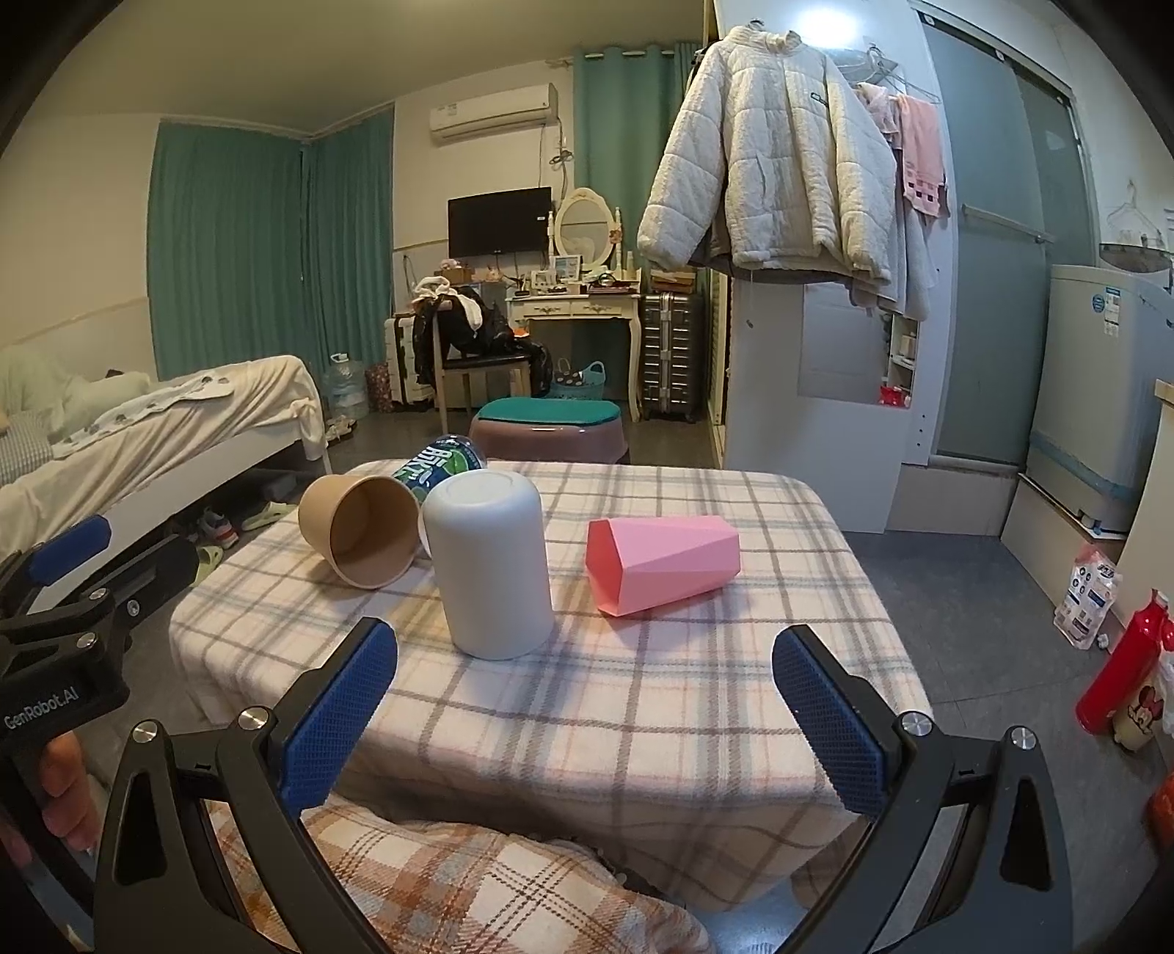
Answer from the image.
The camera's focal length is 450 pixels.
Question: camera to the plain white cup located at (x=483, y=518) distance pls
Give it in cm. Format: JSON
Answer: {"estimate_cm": 23.0}

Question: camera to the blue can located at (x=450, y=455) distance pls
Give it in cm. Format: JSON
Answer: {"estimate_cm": 41.2}

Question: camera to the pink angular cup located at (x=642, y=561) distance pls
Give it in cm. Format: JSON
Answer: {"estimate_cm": 27.0}

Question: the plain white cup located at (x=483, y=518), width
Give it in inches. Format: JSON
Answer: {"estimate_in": 2.6}

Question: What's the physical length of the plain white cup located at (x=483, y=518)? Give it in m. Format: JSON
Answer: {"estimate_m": 0.115}

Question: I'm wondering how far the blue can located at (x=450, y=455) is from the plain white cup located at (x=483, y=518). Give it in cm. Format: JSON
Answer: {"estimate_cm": 20.3}

